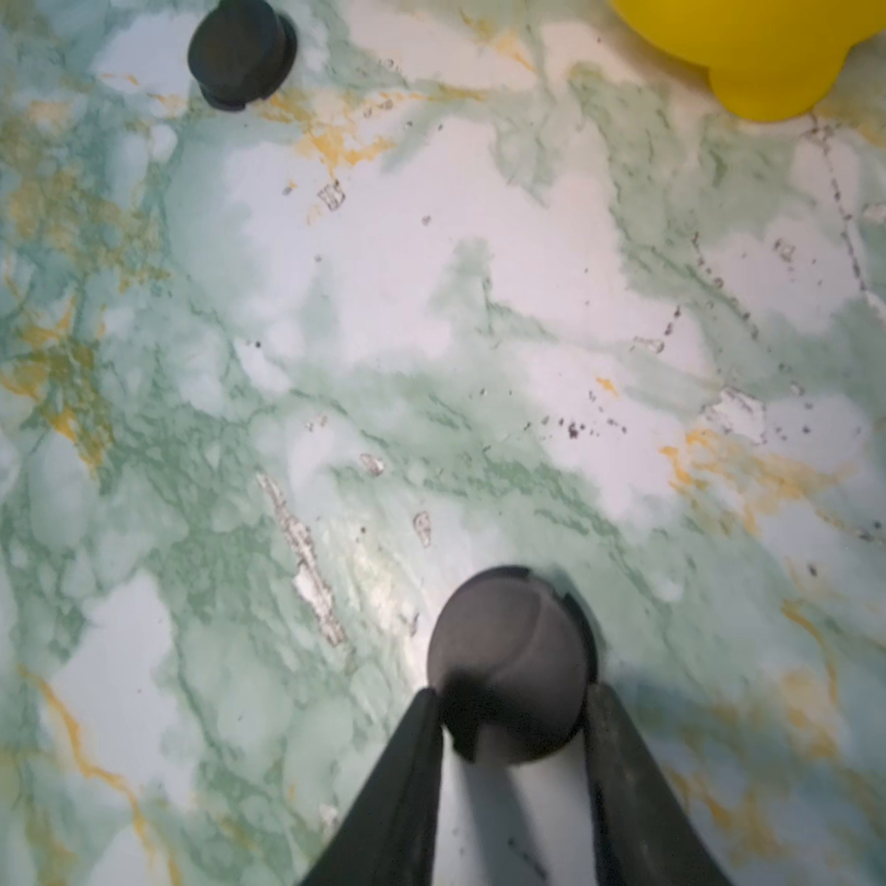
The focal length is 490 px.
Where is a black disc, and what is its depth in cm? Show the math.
Location: (509, 647)
Opposite edges: (436, 690), (591, 638)
Span in the image = sqrt((591 - 436)^2 + (690 - 638)^2) = 163 px
Actual span ≈ 3.2 cm
Distance = focal length * actual span / span in the image = 490 * 3.2 / 163 = 9.6 cm
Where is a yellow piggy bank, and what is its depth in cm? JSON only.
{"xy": [770, 47], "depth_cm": 9.7}
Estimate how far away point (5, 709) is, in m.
0.127
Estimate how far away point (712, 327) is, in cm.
11.2
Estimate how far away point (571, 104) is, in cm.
13.2
